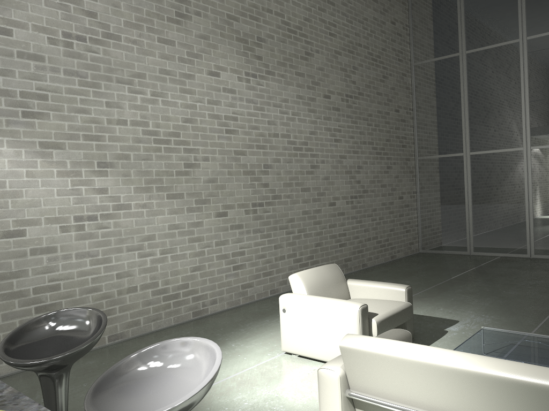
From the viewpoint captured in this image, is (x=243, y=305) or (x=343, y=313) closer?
(x=343, y=313)

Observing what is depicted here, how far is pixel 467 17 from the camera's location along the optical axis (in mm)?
9226

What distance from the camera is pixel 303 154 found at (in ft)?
23.6

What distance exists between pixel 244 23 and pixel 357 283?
380 cm

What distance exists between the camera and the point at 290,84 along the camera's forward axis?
23.0 ft

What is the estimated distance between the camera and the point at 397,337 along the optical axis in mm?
2880

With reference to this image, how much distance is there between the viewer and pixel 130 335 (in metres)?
4.95

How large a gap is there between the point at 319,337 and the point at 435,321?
1701mm

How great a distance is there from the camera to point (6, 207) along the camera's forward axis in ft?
13.4

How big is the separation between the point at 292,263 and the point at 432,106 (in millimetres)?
5009

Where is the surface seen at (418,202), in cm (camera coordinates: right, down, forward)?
(306, -6, 1008)

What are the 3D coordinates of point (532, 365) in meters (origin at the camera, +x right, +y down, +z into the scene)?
(1.01, 0.63, 1.87)

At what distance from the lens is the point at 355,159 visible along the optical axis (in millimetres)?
8325

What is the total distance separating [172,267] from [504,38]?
293 inches

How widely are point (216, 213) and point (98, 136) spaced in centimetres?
173

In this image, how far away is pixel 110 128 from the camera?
4825 mm

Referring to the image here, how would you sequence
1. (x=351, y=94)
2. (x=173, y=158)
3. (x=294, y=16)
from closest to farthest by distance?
(x=173, y=158) → (x=294, y=16) → (x=351, y=94)

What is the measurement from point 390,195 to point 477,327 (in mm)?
4744

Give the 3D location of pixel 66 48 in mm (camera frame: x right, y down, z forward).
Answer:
(-1973, -1490, 4503)

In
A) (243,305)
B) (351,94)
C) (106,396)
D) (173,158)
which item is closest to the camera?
(106,396)

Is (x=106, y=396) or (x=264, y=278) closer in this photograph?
(x=106, y=396)

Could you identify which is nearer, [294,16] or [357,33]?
[294,16]

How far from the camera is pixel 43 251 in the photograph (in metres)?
4.30
